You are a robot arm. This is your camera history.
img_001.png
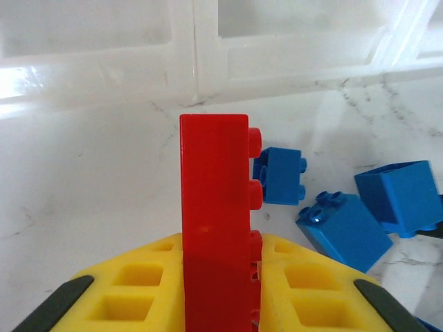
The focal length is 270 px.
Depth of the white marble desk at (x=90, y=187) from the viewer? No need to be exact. 16 cm
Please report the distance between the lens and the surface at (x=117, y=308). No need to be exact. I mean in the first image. 6 cm
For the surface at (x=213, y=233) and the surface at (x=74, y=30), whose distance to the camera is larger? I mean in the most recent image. the surface at (x=74, y=30)
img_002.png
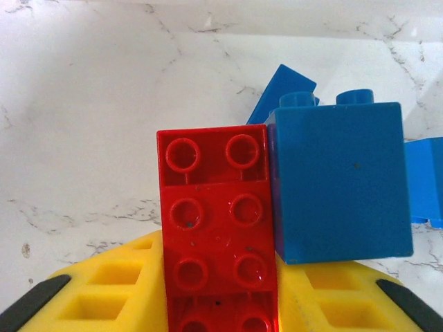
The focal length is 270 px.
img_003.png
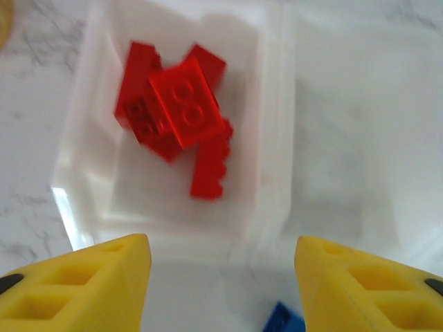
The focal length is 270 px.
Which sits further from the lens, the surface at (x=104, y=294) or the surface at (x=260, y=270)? the surface at (x=260, y=270)
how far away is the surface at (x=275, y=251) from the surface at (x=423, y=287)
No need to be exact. 13 cm
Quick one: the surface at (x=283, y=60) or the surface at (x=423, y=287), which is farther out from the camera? the surface at (x=283, y=60)
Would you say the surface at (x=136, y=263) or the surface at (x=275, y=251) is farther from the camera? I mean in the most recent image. the surface at (x=275, y=251)
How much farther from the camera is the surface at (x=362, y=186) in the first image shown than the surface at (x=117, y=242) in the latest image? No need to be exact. 10 cm
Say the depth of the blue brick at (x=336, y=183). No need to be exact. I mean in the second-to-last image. 6 cm
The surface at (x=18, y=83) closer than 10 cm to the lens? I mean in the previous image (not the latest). nope
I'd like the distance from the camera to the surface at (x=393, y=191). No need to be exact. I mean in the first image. 16 cm
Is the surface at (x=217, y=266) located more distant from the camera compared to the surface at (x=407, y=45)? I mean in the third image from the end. nope
